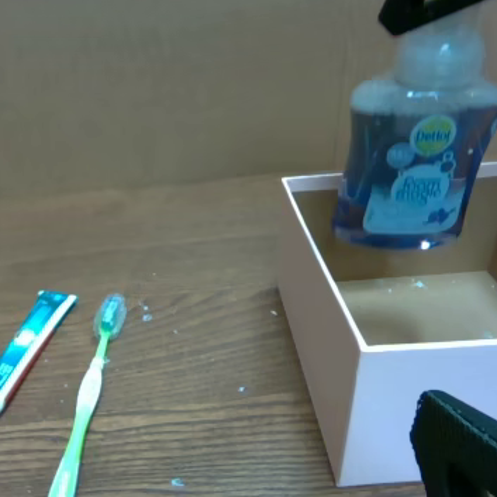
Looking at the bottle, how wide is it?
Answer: Just about 74 mm.
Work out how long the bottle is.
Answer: 127 mm or so.
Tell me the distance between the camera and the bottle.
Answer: The camera is 238 mm from the bottle.
